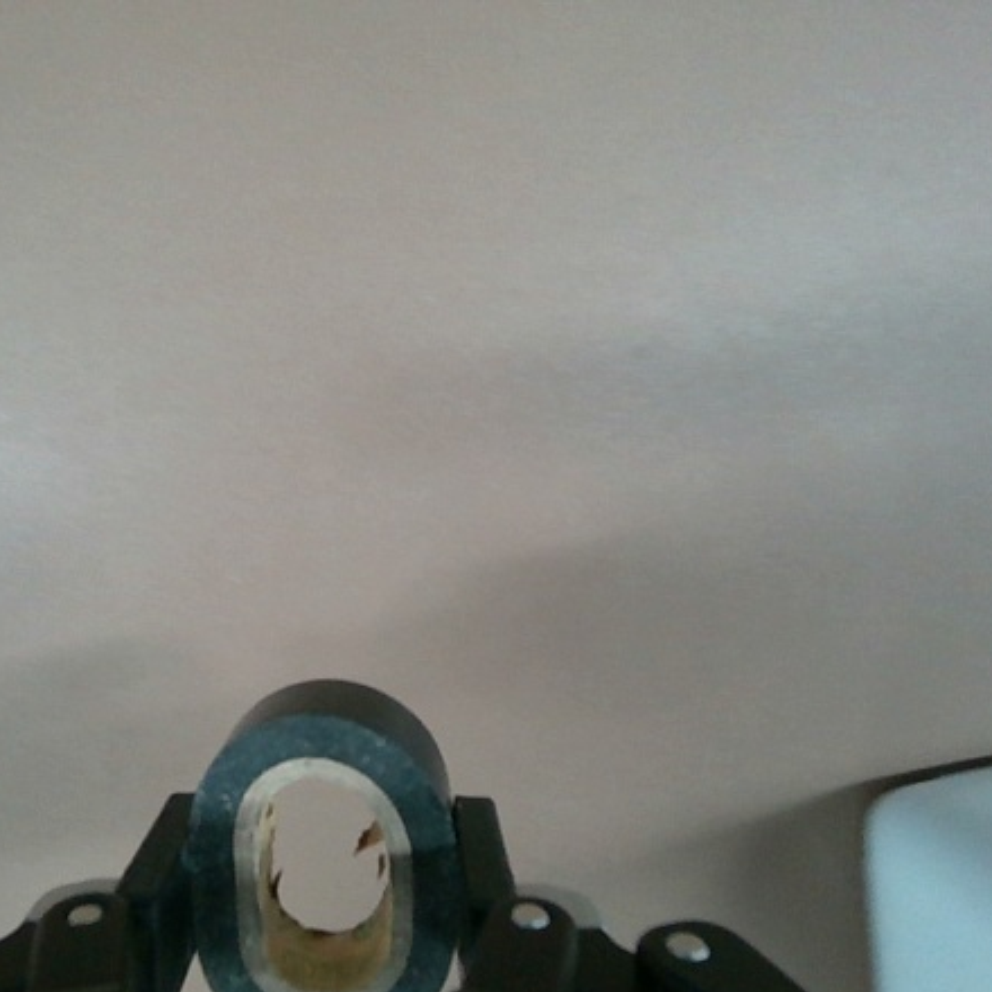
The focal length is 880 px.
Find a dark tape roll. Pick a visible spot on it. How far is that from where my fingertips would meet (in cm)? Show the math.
Where the fingertips would meet: at (328, 881), depth ≈ 16.4 cm
Dark tape roll: at (321, 727), depth ≈ 13.7 cm
Forward = object depth − fingertip depth = 13.7 − 16.4 = -2.7 cm
Right of the fingertips ≈ 0.1 cm
Down from the fingertips ≈ -3.5 cm
Total distance = √(forward² + right² + down²) = √((-2.7)² + 0.1² + (-3.5)²) = 4.4 cm
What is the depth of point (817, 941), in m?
0.310
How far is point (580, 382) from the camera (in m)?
0.277
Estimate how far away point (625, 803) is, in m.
0.297
